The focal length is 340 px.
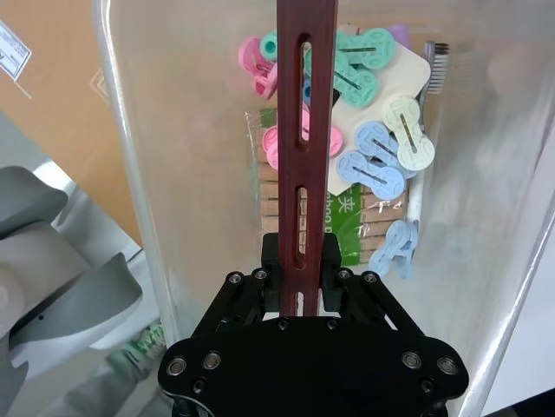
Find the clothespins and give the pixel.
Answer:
(373, 148)

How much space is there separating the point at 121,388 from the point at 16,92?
91.9 centimetres

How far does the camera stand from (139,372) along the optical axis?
43.32 inches

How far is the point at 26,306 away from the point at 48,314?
28mm

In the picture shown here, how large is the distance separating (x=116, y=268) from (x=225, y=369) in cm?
49.1

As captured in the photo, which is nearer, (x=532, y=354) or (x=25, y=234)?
(x=532, y=354)

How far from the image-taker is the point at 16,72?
445 mm

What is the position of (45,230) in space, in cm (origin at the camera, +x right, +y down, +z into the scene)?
(-36.9, 3.5, 54.0)

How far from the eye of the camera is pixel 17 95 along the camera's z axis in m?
0.456

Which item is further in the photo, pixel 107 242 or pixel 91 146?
pixel 107 242

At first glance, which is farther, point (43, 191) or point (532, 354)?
point (43, 191)

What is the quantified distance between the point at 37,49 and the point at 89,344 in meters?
0.419

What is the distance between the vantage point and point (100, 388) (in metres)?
0.991

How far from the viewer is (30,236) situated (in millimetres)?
509

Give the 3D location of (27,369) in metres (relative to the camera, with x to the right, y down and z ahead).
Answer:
(-0.353, 0.228, 0.479)

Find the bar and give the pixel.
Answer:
(306, 130)

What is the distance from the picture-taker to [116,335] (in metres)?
0.851

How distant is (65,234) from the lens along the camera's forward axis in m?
0.656

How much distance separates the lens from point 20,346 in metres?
0.456
